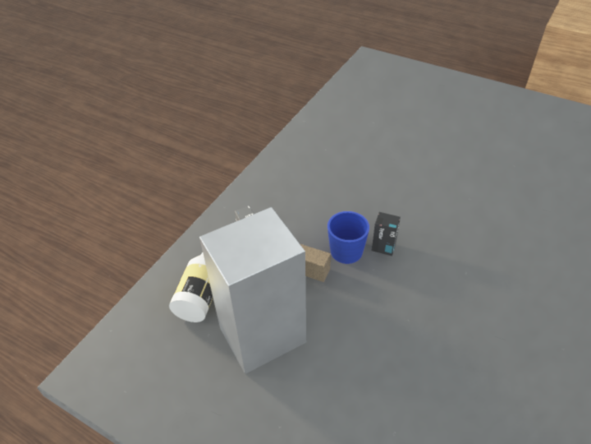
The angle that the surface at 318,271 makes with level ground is 90 deg.
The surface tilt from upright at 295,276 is 0 deg.
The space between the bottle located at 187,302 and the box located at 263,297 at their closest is 0.8 in.
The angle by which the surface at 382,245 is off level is 90 deg.
